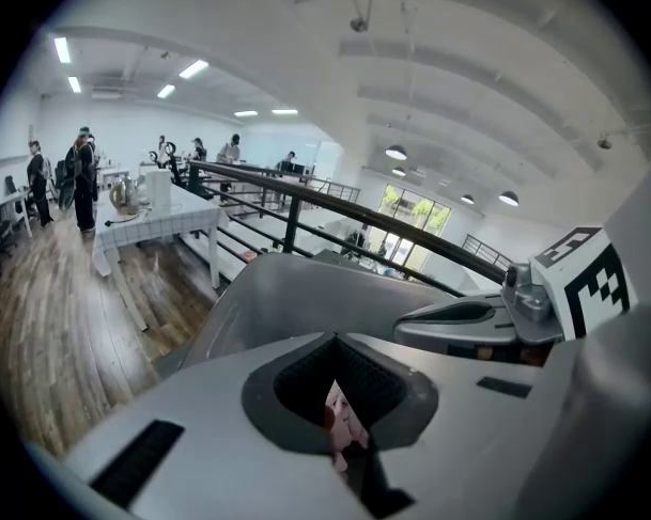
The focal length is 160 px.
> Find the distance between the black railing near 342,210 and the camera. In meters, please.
Approximately 0.863 meters
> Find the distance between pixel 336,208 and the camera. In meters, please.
Approximately 0.873 meters
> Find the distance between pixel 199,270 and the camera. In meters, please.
Approximately 1.427 meters
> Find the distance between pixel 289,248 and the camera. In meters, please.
Approximately 1.118 meters
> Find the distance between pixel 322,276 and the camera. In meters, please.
Approximately 0.240 meters
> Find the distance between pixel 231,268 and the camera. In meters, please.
Approximately 1.560 meters
